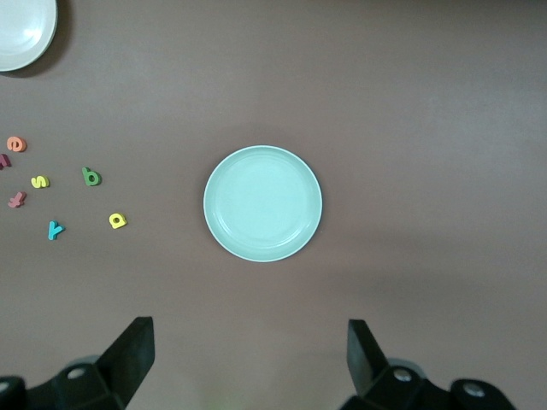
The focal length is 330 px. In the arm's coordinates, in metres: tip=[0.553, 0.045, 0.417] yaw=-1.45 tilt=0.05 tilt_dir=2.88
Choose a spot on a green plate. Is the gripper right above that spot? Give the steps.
Green plate: at (262, 202)
Where the gripper would land: (271, 201)
Offset right in the image ≈ -0.015 m
Offset up in the image ≈ -0.002 m
Image right, in the arm's axes = (cos(yaw), sin(yaw)) = (cos(-1.45), sin(-1.45)) = (0.121, -0.993)
Image up, in the arm's axes = (-sin(yaw), cos(yaw)) = (0.993, 0.121)
Move = offset right * image right + offset up * image up = -0.015 * (0.121, -0.993) + (-0.002) * (0.993, 0.121) = (-0.004, 0.015) m
Goal = tip + move = (0.553, 0.045) + (-0.004, 0.015) = (0.549, 0.060) m
Distance to move = sqrt((-0.004)^2 + 0.015^2) = 0.016 m
Lined up (within 0.02 m)? 0.016 < 0.02, so yes
